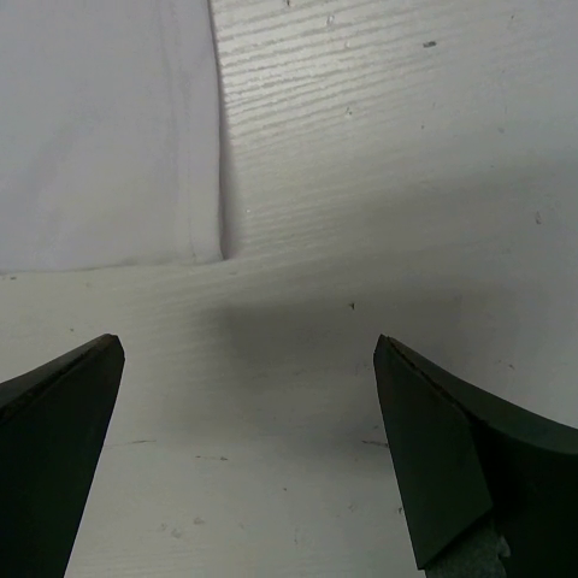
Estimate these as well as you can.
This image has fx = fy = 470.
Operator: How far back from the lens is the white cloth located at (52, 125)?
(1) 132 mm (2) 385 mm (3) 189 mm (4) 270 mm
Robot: 3
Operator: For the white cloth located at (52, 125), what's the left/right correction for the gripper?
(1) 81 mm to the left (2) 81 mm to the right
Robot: 1
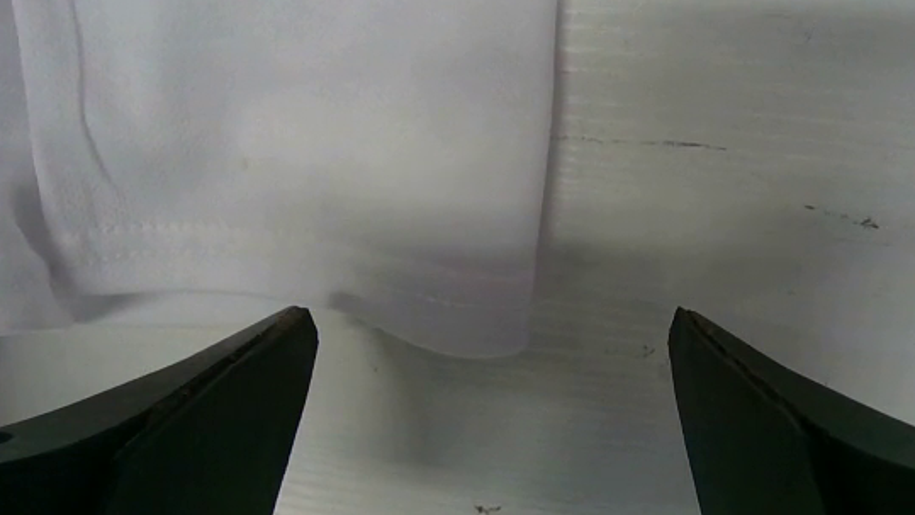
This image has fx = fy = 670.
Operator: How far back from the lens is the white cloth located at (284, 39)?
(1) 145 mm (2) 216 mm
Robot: 1
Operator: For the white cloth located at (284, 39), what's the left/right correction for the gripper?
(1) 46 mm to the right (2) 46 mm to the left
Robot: 2
